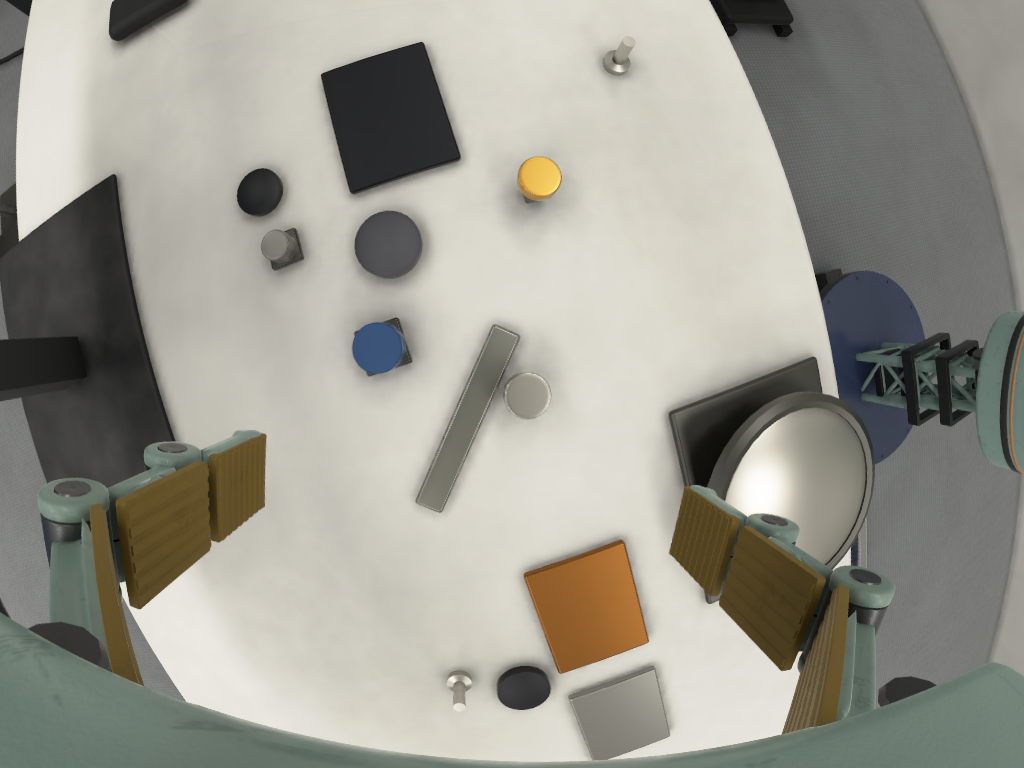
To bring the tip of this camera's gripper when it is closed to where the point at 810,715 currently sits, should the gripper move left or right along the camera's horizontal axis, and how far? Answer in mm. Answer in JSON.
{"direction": "right", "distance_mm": 66}

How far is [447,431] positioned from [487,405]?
0.132ft

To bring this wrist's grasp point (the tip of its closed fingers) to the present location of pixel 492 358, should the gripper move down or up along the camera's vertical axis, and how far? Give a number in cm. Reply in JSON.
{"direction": "up", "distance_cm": 6.9}

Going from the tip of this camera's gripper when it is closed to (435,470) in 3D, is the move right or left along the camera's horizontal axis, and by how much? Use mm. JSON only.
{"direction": "left", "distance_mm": 50}

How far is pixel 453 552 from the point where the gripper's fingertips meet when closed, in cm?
26.0

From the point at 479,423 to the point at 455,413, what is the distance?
0.86 inches

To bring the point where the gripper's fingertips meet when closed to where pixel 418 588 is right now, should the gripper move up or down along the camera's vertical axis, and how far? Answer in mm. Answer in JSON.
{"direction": "down", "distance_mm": 145}

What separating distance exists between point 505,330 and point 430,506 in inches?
6.48

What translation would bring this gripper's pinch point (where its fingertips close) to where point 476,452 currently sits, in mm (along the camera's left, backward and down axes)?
(15, -227, 11)

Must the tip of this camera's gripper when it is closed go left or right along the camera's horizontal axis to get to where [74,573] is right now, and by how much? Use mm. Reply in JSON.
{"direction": "left", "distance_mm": 78}

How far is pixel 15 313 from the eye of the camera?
1.147ft

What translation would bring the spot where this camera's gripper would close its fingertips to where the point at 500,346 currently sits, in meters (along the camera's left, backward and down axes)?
(-0.006, -0.212, -0.079)

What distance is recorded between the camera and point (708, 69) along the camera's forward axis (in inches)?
15.86

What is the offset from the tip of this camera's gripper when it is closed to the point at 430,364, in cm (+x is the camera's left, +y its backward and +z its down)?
(5.3, -21.6, -6.4)

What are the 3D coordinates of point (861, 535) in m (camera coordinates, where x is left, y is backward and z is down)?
(-1.153, -1.280, 0.500)

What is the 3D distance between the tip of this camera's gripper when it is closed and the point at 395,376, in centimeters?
23.6

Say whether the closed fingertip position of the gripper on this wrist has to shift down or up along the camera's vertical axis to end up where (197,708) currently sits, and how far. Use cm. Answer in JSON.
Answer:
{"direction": "up", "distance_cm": 2.5}

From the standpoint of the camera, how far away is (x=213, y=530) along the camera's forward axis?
144 mm

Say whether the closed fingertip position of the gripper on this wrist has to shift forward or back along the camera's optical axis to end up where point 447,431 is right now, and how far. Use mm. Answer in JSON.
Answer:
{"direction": "forward", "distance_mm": 215}

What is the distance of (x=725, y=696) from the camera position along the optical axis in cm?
48.1
